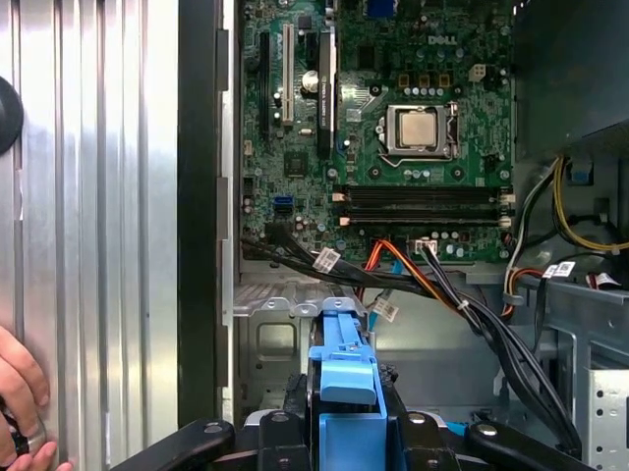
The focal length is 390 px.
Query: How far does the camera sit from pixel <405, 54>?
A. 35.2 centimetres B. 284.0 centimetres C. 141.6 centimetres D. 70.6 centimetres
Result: A. 35.2 centimetres
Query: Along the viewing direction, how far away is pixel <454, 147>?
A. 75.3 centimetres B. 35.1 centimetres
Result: B. 35.1 centimetres
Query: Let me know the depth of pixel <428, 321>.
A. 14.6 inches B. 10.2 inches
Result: A. 14.6 inches
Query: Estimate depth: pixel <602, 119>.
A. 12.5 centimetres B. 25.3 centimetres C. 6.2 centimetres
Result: B. 25.3 centimetres
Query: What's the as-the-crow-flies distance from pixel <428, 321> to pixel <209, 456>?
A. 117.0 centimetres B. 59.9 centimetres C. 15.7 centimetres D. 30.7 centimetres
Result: D. 30.7 centimetres
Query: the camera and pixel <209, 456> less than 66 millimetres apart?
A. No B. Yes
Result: A. No
